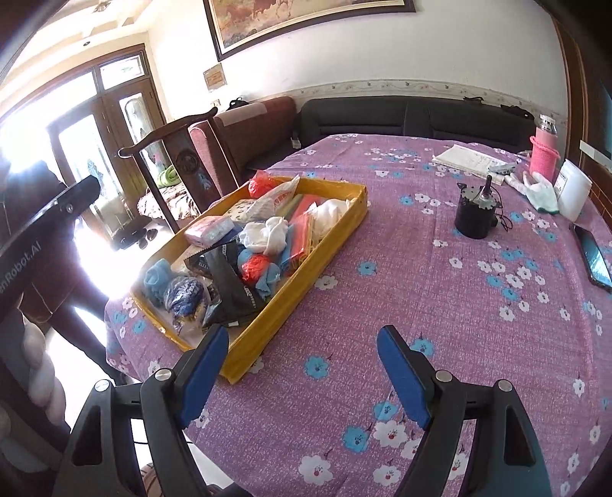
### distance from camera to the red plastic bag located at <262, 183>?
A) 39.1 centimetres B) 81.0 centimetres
A

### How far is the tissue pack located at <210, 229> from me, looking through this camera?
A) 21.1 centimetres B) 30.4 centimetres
B

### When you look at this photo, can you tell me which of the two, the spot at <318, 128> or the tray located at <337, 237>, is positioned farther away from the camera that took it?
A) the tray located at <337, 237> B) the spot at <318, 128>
B

